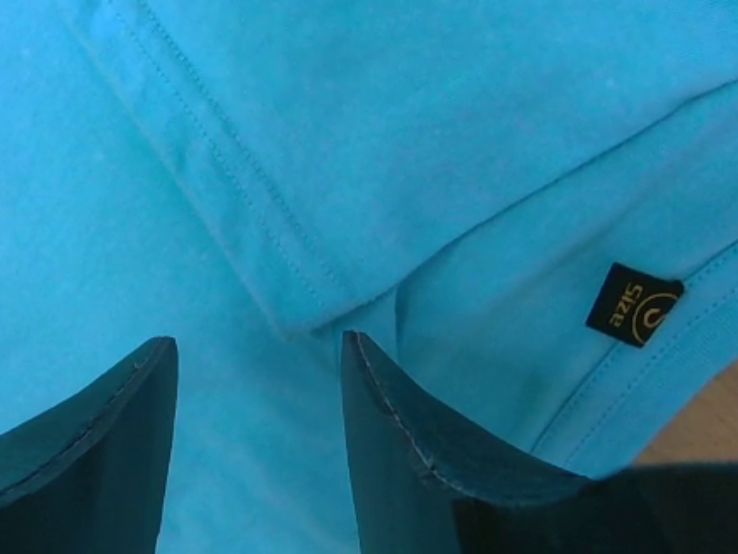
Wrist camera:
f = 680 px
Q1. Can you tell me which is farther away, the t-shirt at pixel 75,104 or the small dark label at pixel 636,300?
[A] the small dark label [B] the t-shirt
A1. [B]

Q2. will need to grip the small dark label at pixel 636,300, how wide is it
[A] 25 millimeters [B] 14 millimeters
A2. [B]

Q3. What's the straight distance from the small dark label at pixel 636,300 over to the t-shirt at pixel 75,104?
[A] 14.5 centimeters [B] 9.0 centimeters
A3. [A]

